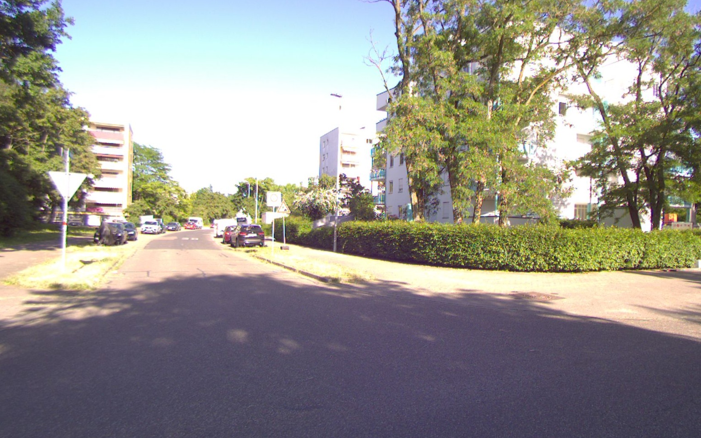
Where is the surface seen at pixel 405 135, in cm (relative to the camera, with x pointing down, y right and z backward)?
(-347, 241, -1941)

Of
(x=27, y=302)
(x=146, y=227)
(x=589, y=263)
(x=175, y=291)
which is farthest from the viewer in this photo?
(x=146, y=227)

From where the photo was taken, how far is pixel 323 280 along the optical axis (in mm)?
13060

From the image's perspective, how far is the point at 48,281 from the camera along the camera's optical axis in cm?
1074

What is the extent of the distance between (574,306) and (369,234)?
12.7 meters

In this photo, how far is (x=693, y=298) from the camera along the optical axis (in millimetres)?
10497

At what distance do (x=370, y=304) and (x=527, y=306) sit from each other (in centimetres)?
338

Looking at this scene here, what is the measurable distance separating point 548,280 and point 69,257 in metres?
15.7

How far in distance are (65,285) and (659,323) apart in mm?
12481

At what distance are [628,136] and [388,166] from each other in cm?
2952

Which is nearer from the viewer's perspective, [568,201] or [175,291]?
[175,291]

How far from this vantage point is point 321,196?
51463mm

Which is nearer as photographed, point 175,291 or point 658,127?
point 175,291

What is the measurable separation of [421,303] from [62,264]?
11447mm

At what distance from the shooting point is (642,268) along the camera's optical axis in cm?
1596

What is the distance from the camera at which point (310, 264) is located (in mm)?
15975

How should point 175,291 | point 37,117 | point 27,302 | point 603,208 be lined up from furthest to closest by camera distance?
point 37,117
point 603,208
point 175,291
point 27,302

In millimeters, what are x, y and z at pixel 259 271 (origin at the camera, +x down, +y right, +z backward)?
(1651, -2942, -14595)

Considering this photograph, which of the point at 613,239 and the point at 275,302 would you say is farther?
the point at 613,239

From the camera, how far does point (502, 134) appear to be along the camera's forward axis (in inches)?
759

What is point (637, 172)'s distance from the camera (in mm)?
26968

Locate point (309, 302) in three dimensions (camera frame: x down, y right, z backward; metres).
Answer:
(1.59, -0.80, -8.82)

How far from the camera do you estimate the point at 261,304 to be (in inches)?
342
